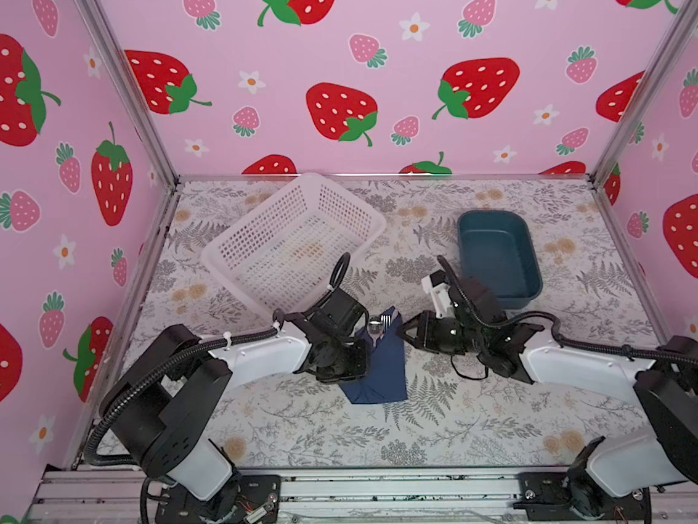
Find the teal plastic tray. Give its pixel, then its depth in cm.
(498, 255), 110.8 cm
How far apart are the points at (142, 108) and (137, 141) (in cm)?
9.3
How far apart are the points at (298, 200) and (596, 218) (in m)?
0.762
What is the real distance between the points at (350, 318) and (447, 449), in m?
0.309
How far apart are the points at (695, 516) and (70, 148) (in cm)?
127.5
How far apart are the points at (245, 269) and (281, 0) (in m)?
0.589
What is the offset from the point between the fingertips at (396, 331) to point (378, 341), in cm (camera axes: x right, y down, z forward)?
-3.2, 3.7, 7.3
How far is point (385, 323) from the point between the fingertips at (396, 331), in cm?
9.6
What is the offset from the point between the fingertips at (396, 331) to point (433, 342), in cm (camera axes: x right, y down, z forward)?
5.7, -0.3, -8.6
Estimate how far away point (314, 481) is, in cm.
78.4
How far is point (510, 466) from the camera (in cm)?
79.0
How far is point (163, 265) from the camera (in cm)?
106.5
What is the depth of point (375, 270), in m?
1.056
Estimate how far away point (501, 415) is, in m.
0.843
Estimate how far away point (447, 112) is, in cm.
113.2
